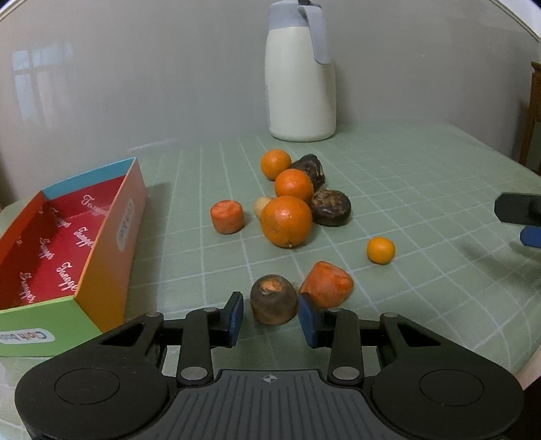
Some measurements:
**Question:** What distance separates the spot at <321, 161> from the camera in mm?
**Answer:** 372 millimetres.

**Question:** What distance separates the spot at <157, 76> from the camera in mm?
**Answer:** 433 millimetres.

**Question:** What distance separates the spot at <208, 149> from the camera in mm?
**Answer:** 463 millimetres.

